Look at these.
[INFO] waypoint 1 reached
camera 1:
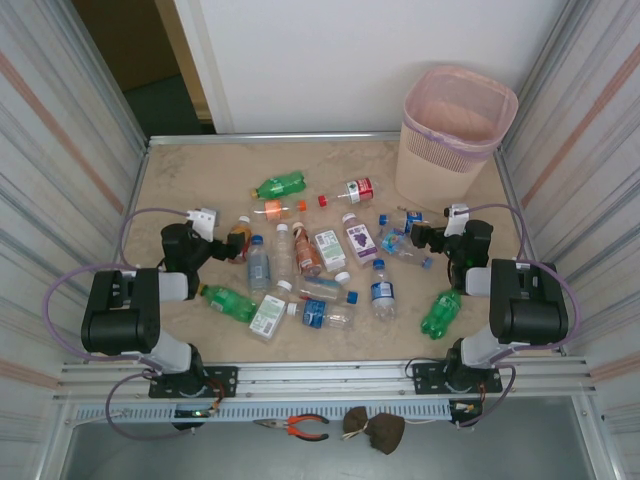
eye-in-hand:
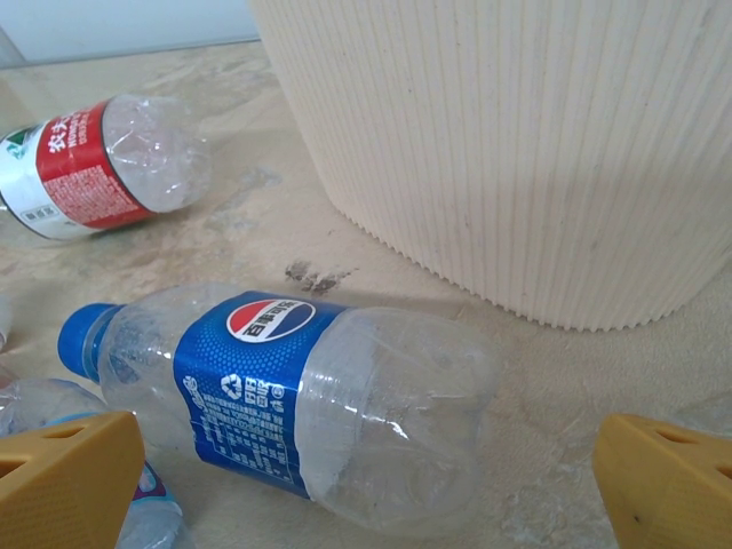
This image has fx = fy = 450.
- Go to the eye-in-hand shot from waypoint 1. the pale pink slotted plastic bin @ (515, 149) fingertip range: 3.2 inches
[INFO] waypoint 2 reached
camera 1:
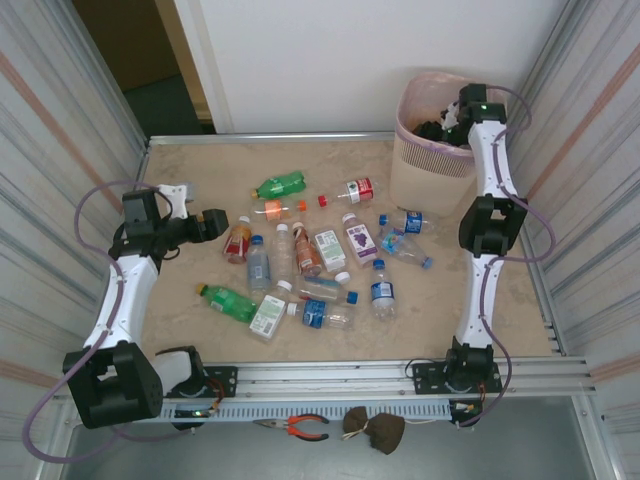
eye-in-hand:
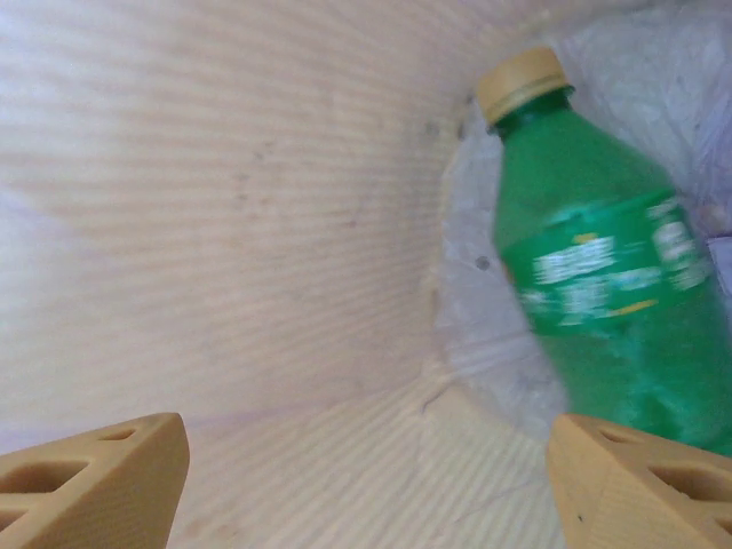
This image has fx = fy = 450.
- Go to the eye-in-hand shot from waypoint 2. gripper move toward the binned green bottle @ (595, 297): Right: 2.8 inches; up: 0.1 inches; forward: 2.0 inches
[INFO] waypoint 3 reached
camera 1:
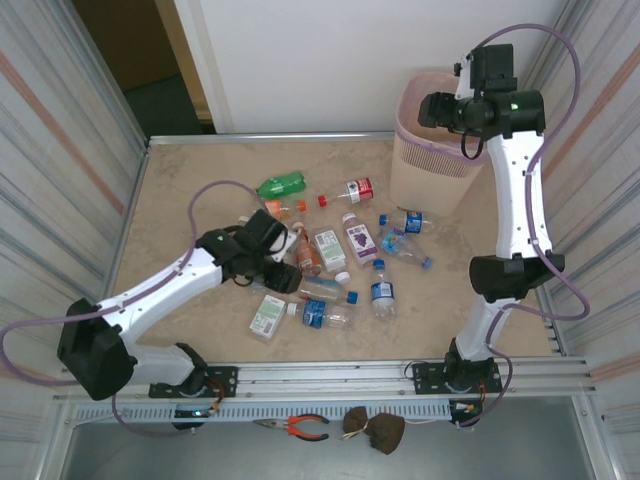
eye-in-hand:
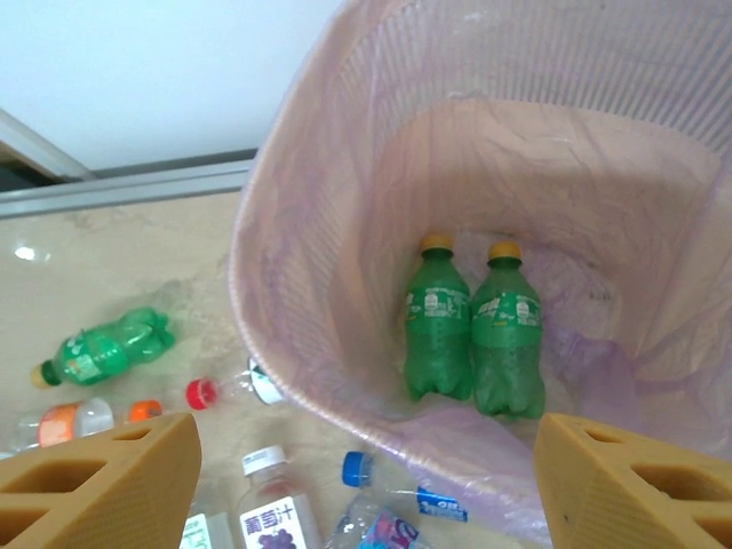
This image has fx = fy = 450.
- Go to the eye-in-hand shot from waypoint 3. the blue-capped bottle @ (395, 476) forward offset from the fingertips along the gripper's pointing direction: 7.9 inches
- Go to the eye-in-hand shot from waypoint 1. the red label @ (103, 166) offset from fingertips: Left: 4.9 inches; up: 0.9 inches; forward: 5.5 inches
